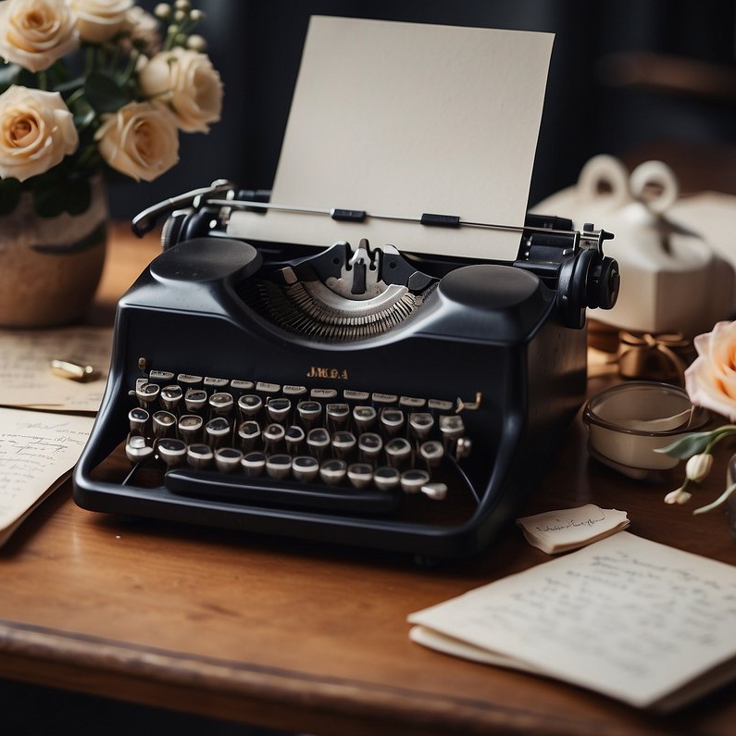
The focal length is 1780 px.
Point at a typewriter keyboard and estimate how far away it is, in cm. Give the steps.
Position in the image: (293, 442)
Endpoints: (132, 428), (468, 452)
Span in the image = sqrt((468 - 132)^2 + (452 - 428)^2) = 337 px
True span ≈ 21.8 cm
Depth = focal length * true span / span in the image = 1780 * 21.8 / 337 = 115.1 cm
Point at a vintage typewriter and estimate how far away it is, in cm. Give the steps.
Position in the image: (343, 379)
Endpoints: (105, 401), (581, 360)
Span in the image = sqrt((581 - 105)^2 + (401 - 360)^2) = 478 px
True span ≈ 31.2 cm
Depth = focal length * true span / span in the image = 1780 * 31.2 / 478 = 116.2 cm
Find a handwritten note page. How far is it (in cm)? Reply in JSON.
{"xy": [630, 620], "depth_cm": 103.3}
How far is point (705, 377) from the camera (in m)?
1.09
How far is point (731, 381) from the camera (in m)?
1.07
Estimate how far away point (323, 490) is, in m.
1.12
